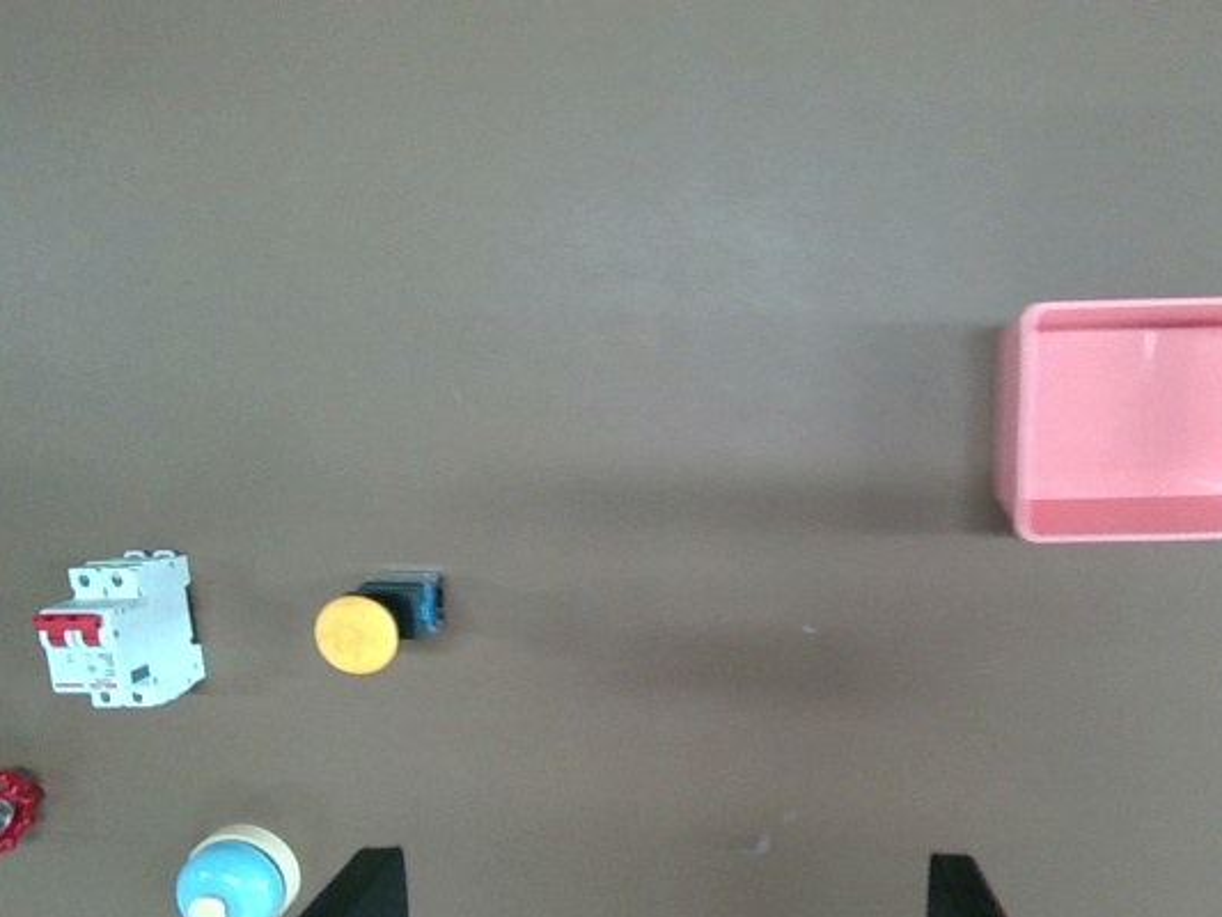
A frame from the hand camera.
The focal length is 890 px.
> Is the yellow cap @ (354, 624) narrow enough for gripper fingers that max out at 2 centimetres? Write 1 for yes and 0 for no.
0
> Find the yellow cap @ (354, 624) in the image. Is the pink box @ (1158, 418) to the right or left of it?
right
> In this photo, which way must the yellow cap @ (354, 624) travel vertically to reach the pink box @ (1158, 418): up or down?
up
